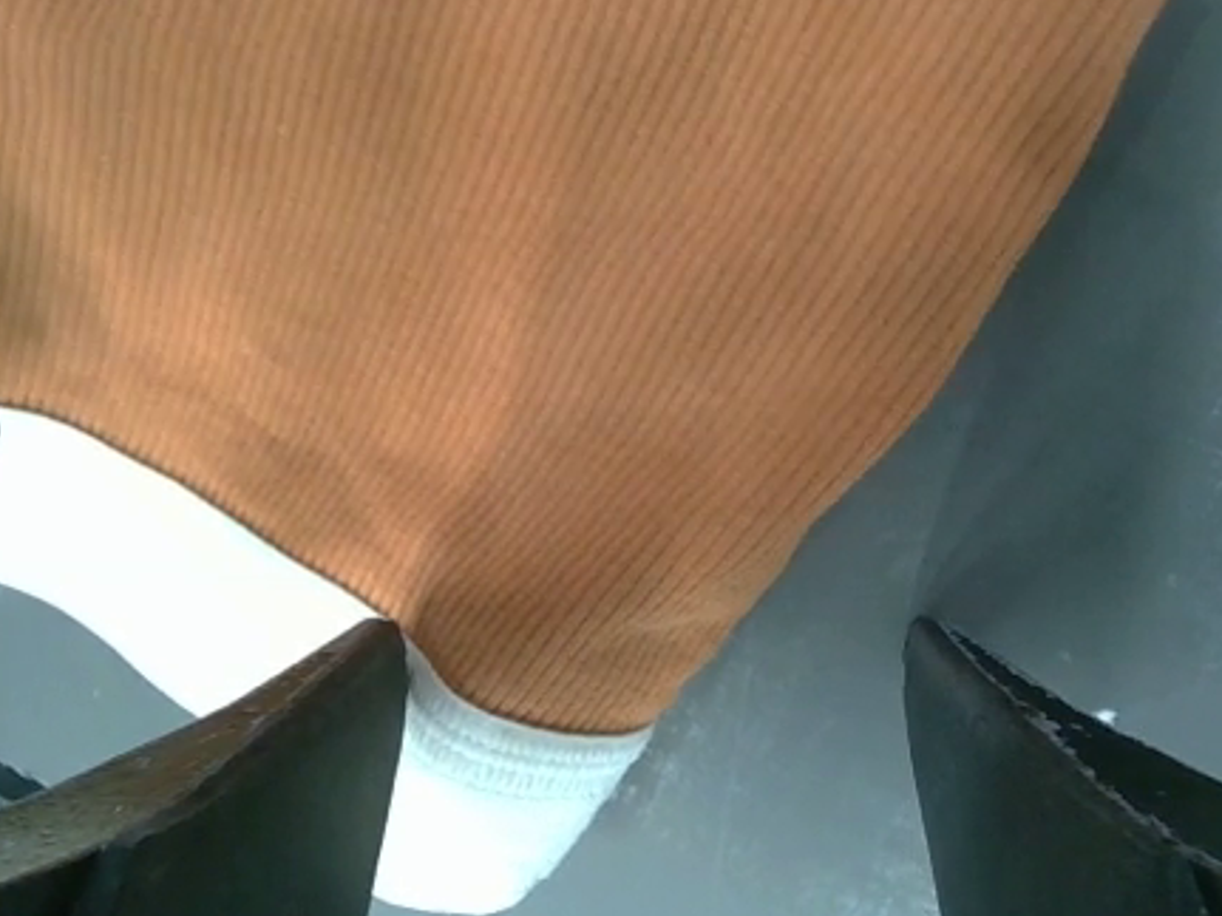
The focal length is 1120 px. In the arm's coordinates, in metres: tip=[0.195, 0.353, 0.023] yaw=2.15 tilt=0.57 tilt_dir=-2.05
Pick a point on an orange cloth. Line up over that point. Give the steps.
Orange cloth: pixel (508, 191)
Going straight down, the gripper lands at: (655, 642)
Offset right in the image ≈ -0.019 m
Offset up in the image ≈ 0.058 m
Image right, in the arm's axes = (cos(yaw), sin(yaw)) = (cos(2.15), sin(2.15)) = (-0.547, 0.837)
Image up, in the arm's axes = (-sin(yaw), cos(yaw)) = (-0.837, -0.547)
Move = offset right * image right + offset up * image up = -0.019 * (-0.547, 0.837) + 0.058 * (-0.837, -0.547) = (-0.038, -0.048) m
Target = tip + move = (0.195, 0.353) + (-0.038, -0.048) = (0.157, 0.305) m
Distance to move = sqrt((-0.038)^2 + (-0.048)^2) = 0.061 m
Lined up already (within 0.02 m)? 0.061 >= 0.02, so no
